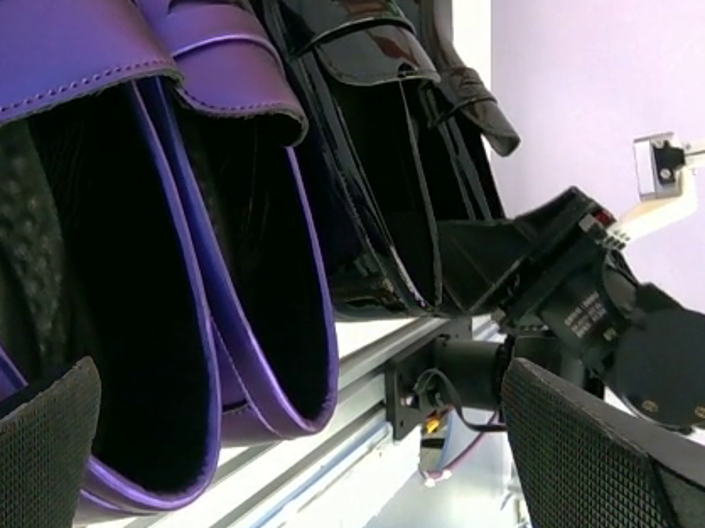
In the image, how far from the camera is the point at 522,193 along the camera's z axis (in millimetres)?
875

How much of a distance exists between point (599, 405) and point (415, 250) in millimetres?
238

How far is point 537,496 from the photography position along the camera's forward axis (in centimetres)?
12.8

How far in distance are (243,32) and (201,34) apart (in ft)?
0.053

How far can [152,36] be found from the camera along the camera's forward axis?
0.168 m

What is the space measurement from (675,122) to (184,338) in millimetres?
747

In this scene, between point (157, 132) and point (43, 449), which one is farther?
point (157, 132)

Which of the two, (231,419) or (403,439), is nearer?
(231,419)

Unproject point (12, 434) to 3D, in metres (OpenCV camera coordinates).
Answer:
(-0.054, 0.027, 0.100)

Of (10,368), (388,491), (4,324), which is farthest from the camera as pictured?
(388,491)

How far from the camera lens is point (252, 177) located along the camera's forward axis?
0.927 ft

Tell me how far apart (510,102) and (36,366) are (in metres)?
0.759

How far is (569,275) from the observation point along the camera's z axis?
402 millimetres

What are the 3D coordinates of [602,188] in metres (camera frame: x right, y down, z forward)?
(0.306, -0.093, 0.832)

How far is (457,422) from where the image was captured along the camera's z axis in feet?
2.297

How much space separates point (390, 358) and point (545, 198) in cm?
42.0

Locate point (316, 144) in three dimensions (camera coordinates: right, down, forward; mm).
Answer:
(-17, -56, 313)

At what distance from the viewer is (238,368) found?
214 mm

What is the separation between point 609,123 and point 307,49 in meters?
0.614

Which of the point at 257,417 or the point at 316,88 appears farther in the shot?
the point at 316,88

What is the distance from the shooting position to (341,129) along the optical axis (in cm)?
30.7

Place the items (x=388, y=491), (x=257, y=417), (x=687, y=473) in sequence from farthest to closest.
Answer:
(x=388, y=491) > (x=257, y=417) > (x=687, y=473)

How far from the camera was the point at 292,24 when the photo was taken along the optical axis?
0.303 metres
